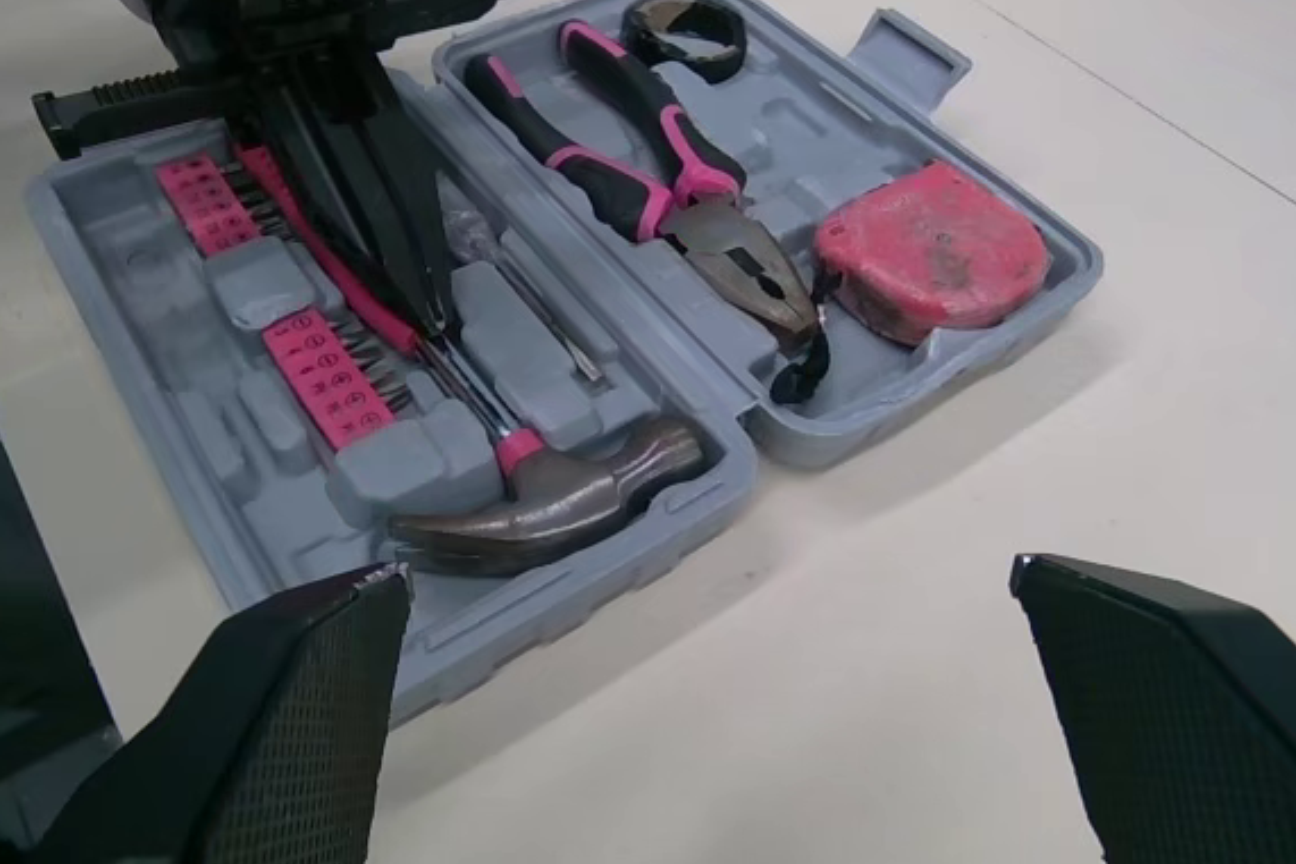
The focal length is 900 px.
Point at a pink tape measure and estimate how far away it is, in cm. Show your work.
Location: (929, 246)
Endpoints: (842, 303), (1022, 213)
Size in the image = √((1022 − 842)² + (303 − 213)²) = 201 px
Real size ≈ 6.0 cm
Distance from the camera = focal length × real size ÷ size in the image = 900 × 6.0 ÷ 201 = 26.9 cm
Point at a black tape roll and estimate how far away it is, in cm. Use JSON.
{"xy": [684, 23], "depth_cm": 33.7}
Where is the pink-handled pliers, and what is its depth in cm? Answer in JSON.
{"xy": [670, 171], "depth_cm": 27.9}
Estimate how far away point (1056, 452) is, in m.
0.238
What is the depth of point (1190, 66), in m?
0.355
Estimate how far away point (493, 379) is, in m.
0.232
